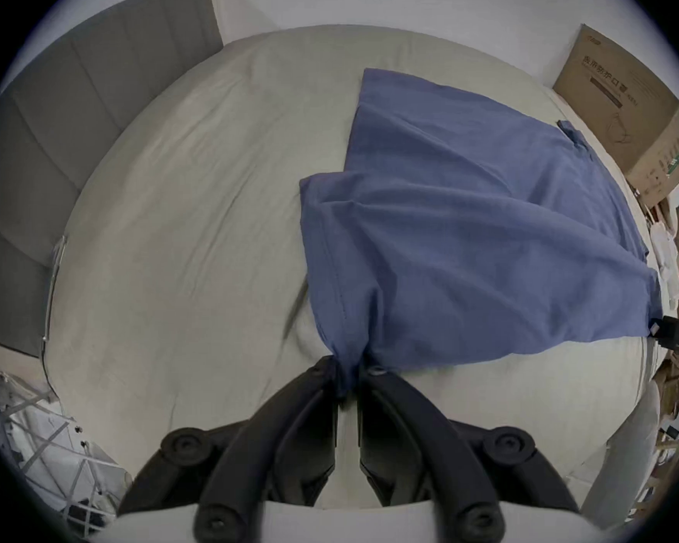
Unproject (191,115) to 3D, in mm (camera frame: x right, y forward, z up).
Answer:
(-216, 215, 223)

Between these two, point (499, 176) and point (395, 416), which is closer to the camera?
point (395, 416)

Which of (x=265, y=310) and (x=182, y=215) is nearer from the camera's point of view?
(x=265, y=310)

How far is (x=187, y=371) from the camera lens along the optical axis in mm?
110

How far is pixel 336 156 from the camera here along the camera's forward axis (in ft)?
0.548

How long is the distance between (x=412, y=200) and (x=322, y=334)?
10.9 centimetres

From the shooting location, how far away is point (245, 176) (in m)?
0.162

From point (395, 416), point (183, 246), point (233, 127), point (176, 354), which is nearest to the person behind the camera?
point (395, 416)

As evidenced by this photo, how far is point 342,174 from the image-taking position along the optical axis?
153 millimetres

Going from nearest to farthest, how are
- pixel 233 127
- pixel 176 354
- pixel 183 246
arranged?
pixel 176 354, pixel 183 246, pixel 233 127

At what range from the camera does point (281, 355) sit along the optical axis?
115 millimetres

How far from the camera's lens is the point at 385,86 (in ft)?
0.684

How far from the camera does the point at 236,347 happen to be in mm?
116

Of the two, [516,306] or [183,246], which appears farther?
[183,246]

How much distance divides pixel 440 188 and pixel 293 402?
16.0cm

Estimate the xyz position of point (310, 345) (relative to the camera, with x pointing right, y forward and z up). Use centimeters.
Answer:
(-1.6, 11.8, -4.1)

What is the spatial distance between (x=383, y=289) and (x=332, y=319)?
3.6 centimetres

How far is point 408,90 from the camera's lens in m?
0.205

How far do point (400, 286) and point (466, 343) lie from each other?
57 millimetres

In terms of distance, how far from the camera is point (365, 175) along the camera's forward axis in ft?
0.510

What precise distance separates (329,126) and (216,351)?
0.211 meters

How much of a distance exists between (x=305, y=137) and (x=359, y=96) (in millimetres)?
100

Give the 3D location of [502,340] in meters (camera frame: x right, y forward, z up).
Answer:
(0.109, 0.117, -0.048)
